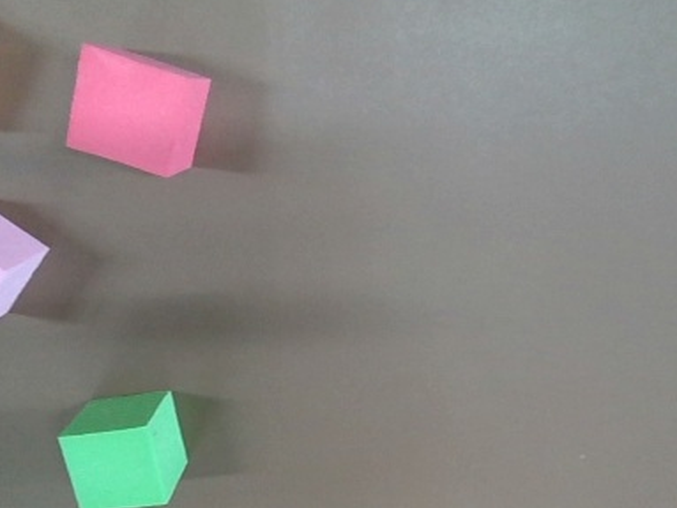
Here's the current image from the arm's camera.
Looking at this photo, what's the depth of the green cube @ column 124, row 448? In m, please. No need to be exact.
0.46
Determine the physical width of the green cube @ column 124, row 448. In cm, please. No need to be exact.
8
